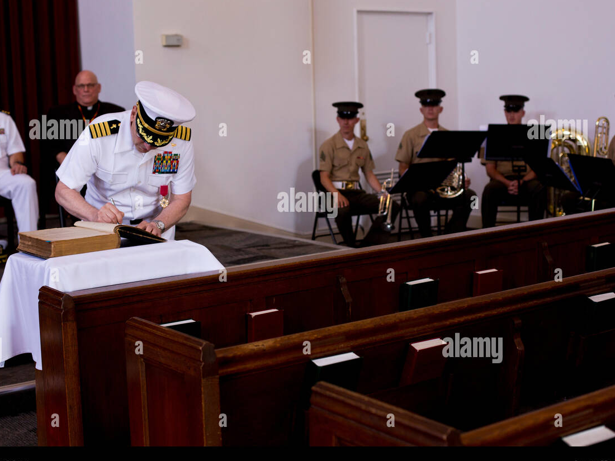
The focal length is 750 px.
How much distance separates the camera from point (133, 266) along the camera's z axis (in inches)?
101

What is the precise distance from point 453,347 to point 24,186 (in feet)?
12.9

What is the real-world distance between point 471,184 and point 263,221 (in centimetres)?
288

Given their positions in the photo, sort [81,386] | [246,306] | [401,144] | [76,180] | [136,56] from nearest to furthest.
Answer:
[81,386] → [246,306] → [76,180] → [136,56] → [401,144]

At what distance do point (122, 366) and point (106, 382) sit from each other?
0.07 m

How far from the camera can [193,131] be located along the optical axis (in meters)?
6.90

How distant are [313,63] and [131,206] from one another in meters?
4.63

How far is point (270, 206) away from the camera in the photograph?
25.1 ft

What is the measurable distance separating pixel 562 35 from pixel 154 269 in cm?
651

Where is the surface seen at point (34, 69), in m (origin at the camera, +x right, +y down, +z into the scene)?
(-2.50, -1.47, 6.85)

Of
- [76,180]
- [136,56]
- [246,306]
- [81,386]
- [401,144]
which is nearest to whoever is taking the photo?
[81,386]

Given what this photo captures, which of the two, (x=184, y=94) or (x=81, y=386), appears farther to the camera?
(x=184, y=94)

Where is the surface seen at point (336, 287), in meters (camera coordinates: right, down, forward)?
(0.11, 0.22, 2.87)

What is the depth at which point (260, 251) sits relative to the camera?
555cm

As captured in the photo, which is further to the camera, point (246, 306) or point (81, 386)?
point (246, 306)

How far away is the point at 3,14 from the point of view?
6668 millimetres

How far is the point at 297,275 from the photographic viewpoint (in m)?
2.77

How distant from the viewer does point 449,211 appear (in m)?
9.31

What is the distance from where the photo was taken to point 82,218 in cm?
319

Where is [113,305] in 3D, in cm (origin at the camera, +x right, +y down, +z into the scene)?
(-60, 23, 230)

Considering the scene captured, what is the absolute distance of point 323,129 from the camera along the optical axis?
7.98m

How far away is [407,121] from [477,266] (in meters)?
5.54
